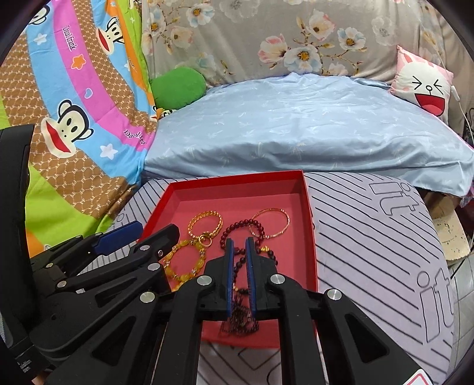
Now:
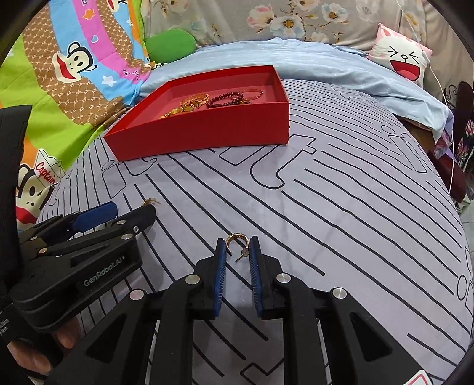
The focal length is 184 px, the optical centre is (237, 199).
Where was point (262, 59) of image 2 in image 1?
[282, 129]
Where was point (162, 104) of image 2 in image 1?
[167, 219]
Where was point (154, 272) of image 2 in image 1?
out of view
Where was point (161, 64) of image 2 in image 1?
[170, 112]
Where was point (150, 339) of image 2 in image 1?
on the gripper
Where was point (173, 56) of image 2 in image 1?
[181, 102]
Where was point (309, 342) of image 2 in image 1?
on the gripper
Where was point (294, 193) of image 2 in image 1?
out of view
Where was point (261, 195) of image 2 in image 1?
out of view
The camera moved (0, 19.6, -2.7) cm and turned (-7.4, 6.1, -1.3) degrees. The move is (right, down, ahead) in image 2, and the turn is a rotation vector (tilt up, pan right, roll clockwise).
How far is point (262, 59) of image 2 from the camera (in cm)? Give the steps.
Match in image 1: (282, 129)
Lens distortion: too large to triangulate
Depth by eye ≈ 43.0 cm
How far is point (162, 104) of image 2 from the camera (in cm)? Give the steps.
Match in image 1: (167, 219)
Lens distortion: too large to triangulate
Depth by eye ≈ 33.0 cm
